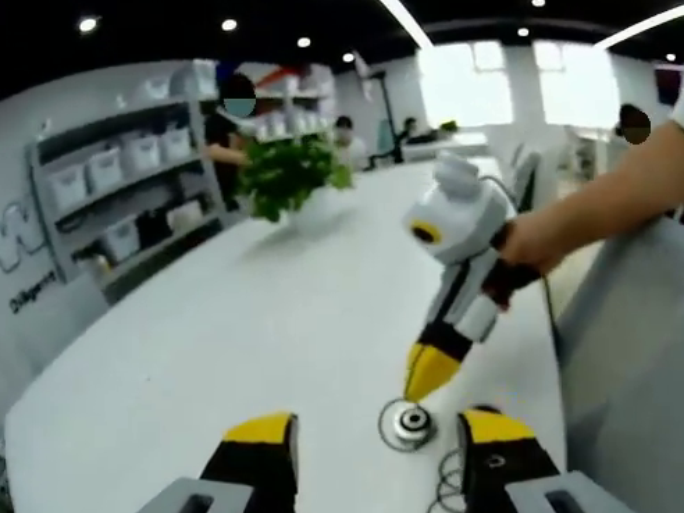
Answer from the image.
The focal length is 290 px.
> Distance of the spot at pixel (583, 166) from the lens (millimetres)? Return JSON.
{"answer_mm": 3139}
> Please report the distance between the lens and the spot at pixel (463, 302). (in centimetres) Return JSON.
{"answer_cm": 20}
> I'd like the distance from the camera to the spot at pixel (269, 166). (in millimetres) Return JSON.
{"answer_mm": 806}
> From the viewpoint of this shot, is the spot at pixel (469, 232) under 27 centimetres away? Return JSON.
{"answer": true}
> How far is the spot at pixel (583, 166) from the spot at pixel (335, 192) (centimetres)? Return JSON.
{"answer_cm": 406}
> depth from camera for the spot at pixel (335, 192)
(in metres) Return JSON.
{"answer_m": 1.42}
